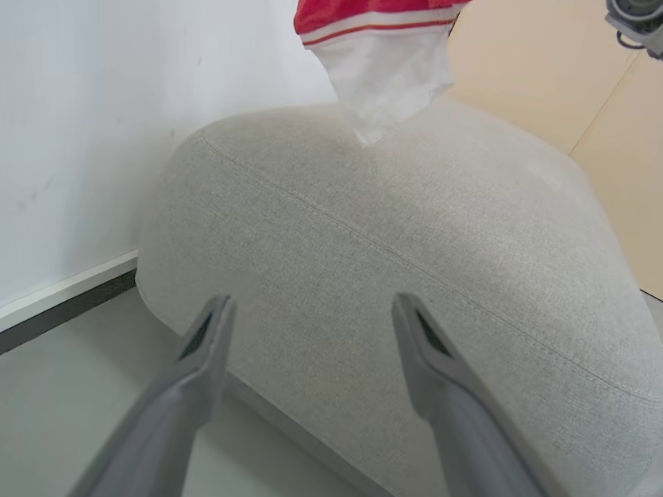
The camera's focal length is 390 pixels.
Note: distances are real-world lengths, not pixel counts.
Operator: Report the point-to-point distance between pixel [525, 63] and pixel [428, 467].
Robot: 1.426 m
Operator: Pixel [525, 63] or pixel [165, 60], farther from camera?
Robot: pixel [525, 63]
Operator: What's the camera depth reading for pixel [540, 210]?
Robot: 0.473 m
